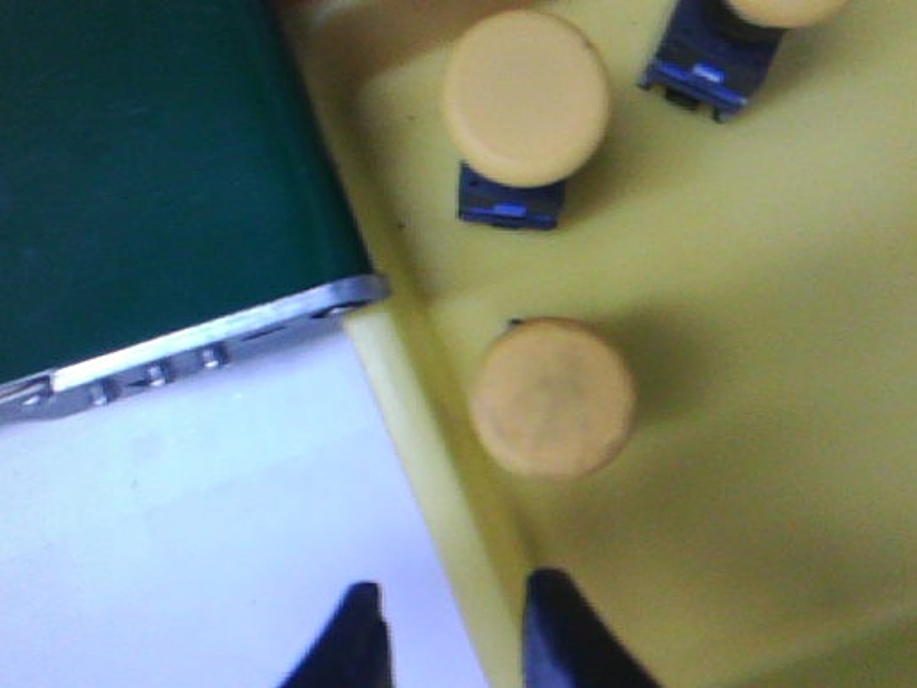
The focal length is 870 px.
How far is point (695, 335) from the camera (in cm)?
27.3
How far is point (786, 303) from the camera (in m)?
0.27
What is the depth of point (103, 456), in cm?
27.9
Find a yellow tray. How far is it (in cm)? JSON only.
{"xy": [800, 537], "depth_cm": 27.5}
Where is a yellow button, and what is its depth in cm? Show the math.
Position in the image: (528, 98)
Endpoints: (443, 98), (610, 98)
Apparent span = 610 - 443 = 167 px
Real span: about 3.7 cm
Depth = focal length * real span / apparent span = 870 * 3.7 / 167 = 19.3 cm
